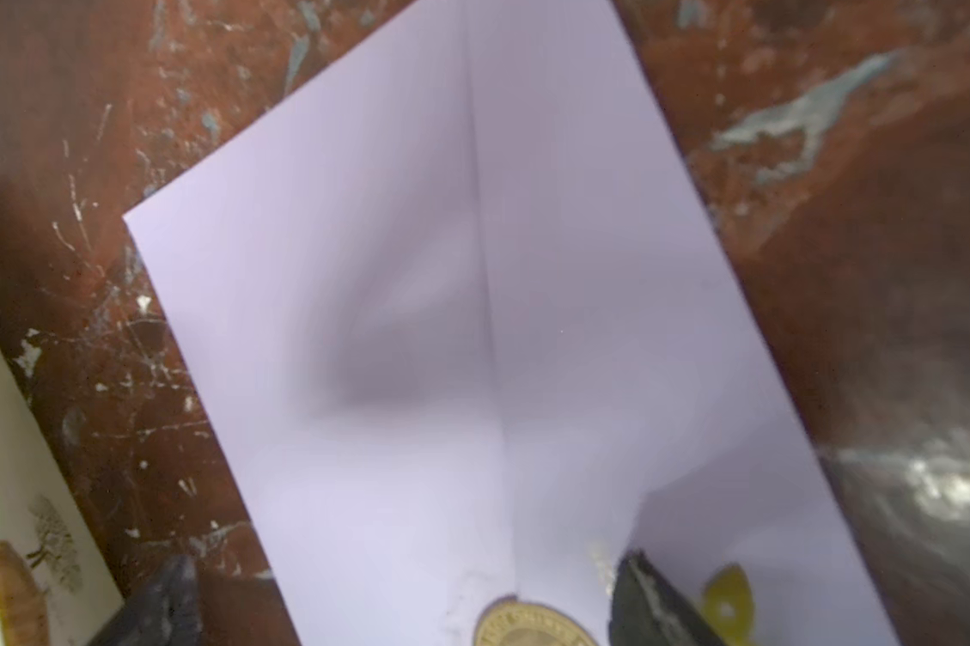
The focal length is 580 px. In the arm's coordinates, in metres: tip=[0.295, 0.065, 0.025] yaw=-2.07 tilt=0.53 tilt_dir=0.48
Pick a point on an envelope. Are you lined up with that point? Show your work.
Envelope: pixel (491, 386)
Spot straight below the gripper: (446, 516)
Gap right in the image ≈ 0.008 m
Gap up in the image ≈ 0.025 m
Image right, in the arm's axes = (cos(yaw), sin(yaw)) = (cos(-2.07), sin(-2.07)) = (-0.479, -0.878)
Image up, in the arm's axes = (-sin(yaw), cos(yaw)) = (0.878, -0.479)
Move = gap right * image right + gap up * image up = 0.008 * (-0.479, -0.878) + 0.025 * (0.878, -0.479) = (0.018, -0.019) m
Goal = tip + move = (0.295, 0.065) + (0.018, -0.019) = (0.313, 0.046) m
Distance to move = sqrt(0.018^2 + (-0.019)^2) = 0.026 m
Lined up (within 0.02 m)? 0.026 >= 0.02, so no
